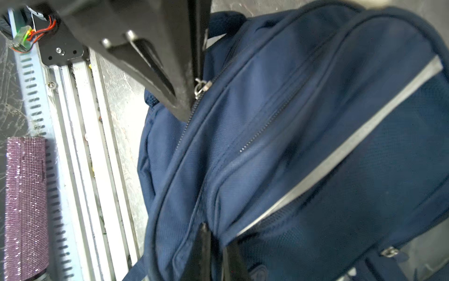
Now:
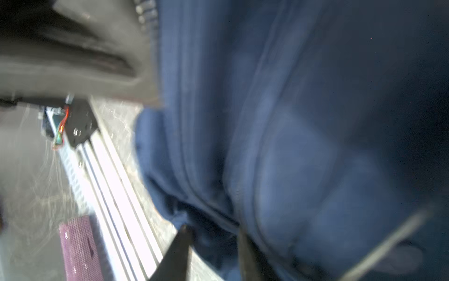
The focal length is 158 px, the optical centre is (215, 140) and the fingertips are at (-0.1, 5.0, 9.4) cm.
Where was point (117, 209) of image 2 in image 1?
[85, 146]
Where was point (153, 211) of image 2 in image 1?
[128, 158]
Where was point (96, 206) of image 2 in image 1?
[58, 133]
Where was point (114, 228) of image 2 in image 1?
[76, 161]
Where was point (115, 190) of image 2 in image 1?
[90, 127]
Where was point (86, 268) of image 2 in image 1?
[34, 188]
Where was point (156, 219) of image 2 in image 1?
[129, 166]
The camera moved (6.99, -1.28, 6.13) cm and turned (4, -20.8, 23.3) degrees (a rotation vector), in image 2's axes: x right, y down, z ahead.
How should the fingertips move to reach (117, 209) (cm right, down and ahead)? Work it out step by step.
Same point in image 1: (85, 146)
Lens distortion: small
Corrected for the turn = (85, 146) rotated by (-4, 20.8, -23.3) degrees = (172, 187)
Shift in x = 172 - 117 = 55 px
Pixels from centre = 172 - 215 = -43 px
Depth = (focal length * move right - pixels from centre * move ahead) / shift = (158 * 6.99 - (-43) * 6.13) / 55 = (1104.42 - (-263.59)) / 55 = 1368.01 / 55 = 24.9 cm
Right of the camera ~ -15.4 cm
Down from the camera ~ 10.3 cm
From the fingertips = (right, down, depth) - fingertips = (-15.4, 10.3, 24.9) - (-0.1, 5.0, 9.4) = (-15.3, 5.3, 15.5) cm
Between the fingers? no
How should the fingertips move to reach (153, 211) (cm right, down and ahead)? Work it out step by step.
Same point in image 1: (128, 158)
Lens distortion: small
Corrected for the turn = (128, 158) rotated by (-4, 20.8, -23.3) degrees = (205, 186)
Shift in x = 205 - 153 = 52 px
Pixels from centre = 205 - 215 = -10 px
Depth = (focal length * move right - pixels from centre * move ahead) / shift = (158 * 6.99 - (-10) * 6.13) / 52 = (1104.42 - (-61.3)) / 52 = 1165.72 / 52 = 22.4 cm
Right of the camera ~ -8.7 cm
Down from the camera ~ 9.4 cm
From the fingertips = (right, down, depth) - fingertips = (-8.7, 9.4, 22.4) - (-0.1, 5.0, 9.4) = (-8.6, 4.4, 13.0) cm
Between the fingers? no
